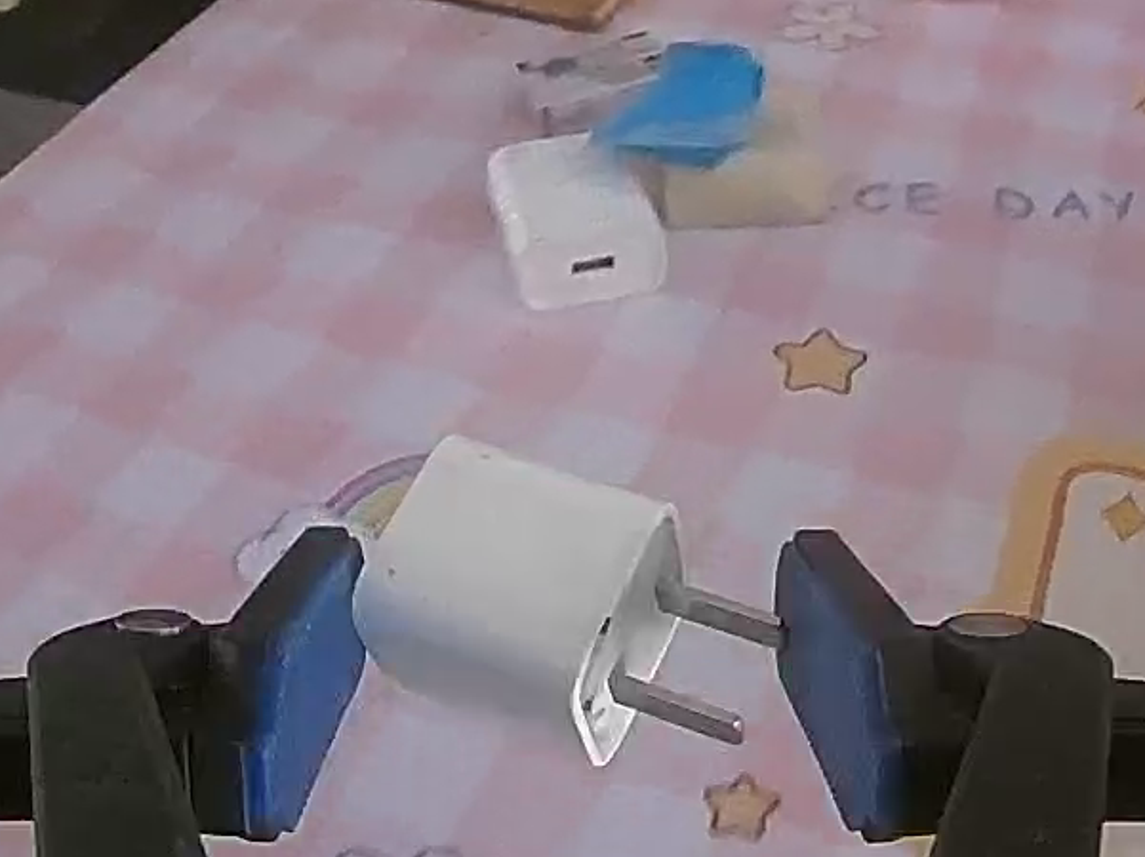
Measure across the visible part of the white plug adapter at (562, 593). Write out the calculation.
Real size ≈ 2.5 cm
Endpoints: (520, 717), (601, 483)
Apparent size = √((601 − 520)² + (717 − 483)²) = 248 px
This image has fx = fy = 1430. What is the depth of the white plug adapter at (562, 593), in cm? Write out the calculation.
Depth = focal length × real size ÷ apparent size = 1430 × 2.5 ÷ 248 = 14.4 cm
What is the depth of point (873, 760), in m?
0.097
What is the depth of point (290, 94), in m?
0.527
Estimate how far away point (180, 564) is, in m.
0.353
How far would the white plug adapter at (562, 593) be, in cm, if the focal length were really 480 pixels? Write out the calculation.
Depth = focal length × real size ÷ apparent size = 480 × 2.5 ÷ 248 = 4.8 cm
